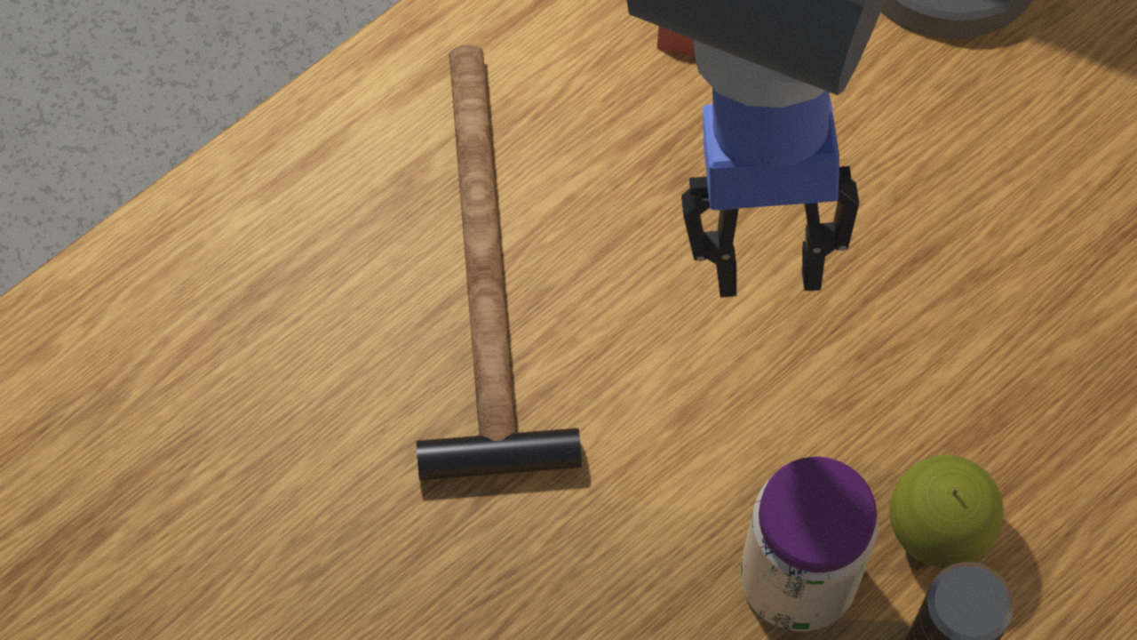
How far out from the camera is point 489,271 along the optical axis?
5.825 feet

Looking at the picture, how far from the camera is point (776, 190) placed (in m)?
1.442

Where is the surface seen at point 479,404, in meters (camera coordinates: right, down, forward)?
(-0.061, 0.058, 1.742)

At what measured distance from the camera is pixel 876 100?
6.101ft

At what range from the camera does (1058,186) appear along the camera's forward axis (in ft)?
6.017

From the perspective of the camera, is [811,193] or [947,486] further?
[947,486]

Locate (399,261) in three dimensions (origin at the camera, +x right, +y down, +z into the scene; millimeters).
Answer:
(-119, -41, 1805)

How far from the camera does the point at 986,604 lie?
157.1 cm

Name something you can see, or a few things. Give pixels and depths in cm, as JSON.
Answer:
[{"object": "jar", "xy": [808, 543], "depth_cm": 158.3}]

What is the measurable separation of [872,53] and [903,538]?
38.7cm

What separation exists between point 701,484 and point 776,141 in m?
0.403

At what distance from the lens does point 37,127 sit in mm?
2576

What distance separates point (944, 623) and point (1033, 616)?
0.163 m

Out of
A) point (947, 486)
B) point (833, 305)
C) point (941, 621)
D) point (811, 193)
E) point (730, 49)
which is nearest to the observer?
point (730, 49)

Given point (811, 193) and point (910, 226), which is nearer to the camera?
point (811, 193)

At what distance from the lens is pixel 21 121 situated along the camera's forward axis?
2.578 meters

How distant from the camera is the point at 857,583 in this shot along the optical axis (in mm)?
1652

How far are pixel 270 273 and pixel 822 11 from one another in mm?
630
